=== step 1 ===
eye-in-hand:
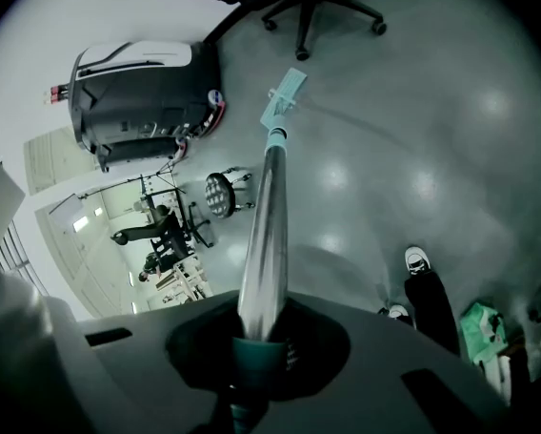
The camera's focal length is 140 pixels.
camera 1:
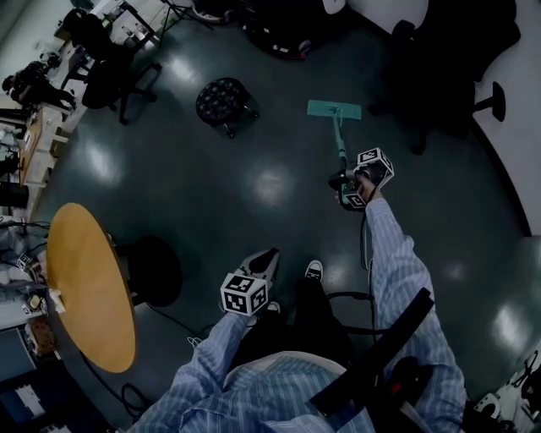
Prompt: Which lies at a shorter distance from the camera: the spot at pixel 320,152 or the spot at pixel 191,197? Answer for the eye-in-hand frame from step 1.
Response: spot at pixel 320,152

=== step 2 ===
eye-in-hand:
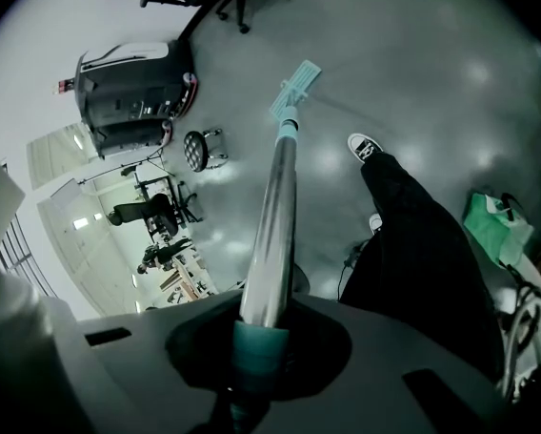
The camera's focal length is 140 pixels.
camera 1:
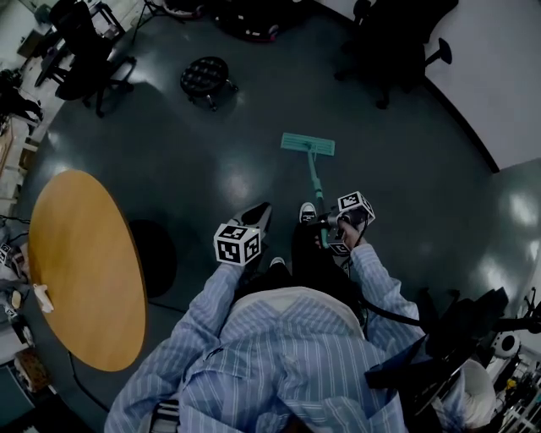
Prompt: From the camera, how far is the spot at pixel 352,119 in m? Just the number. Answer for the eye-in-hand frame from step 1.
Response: 0.508

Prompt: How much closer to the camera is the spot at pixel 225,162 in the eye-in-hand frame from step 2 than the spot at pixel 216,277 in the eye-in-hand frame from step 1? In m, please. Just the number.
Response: 1.183

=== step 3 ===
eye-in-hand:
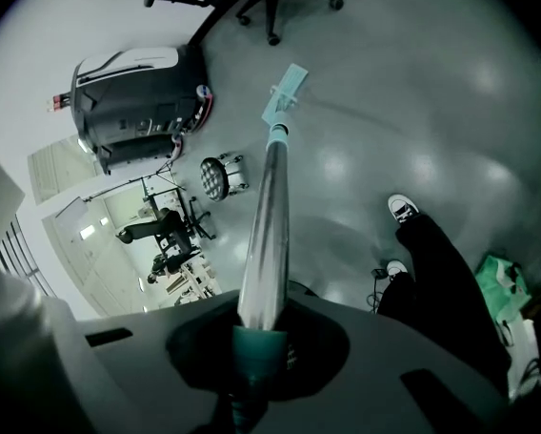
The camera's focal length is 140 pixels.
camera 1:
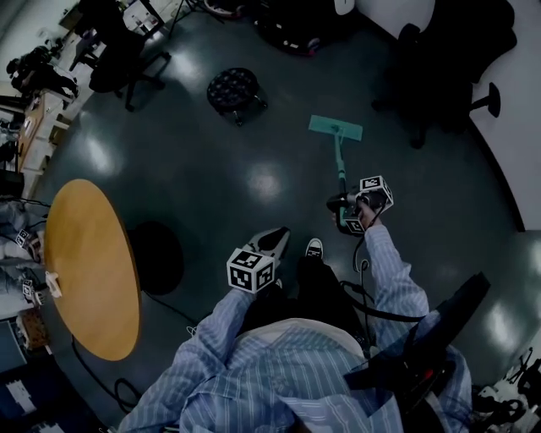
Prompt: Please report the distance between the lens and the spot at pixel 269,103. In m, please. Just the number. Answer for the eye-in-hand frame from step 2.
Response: 0.721

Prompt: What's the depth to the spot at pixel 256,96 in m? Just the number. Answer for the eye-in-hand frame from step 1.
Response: 0.734

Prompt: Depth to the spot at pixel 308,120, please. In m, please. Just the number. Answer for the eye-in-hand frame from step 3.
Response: 0.635

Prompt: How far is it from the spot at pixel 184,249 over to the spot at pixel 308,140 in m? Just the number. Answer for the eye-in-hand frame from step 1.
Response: 1.759

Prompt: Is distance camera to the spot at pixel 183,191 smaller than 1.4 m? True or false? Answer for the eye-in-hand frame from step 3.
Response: false

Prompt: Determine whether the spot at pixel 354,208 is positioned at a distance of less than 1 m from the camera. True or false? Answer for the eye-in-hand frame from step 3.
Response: true

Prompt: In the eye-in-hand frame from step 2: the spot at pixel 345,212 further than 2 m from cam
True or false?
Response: false

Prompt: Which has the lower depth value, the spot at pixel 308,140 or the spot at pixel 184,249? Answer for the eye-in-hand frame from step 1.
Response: spot at pixel 308,140

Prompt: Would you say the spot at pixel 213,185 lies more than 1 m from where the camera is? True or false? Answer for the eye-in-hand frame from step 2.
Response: true

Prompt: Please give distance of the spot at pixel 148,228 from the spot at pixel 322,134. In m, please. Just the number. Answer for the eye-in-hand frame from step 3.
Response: 1.929

